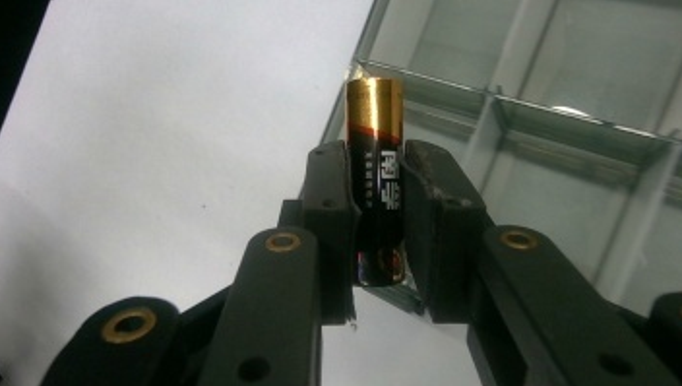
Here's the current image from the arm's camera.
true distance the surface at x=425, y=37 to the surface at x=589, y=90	3 inches
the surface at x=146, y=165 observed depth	10 inches
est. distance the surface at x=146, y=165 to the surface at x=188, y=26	3 inches
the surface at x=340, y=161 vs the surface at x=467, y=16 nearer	the surface at x=340, y=161
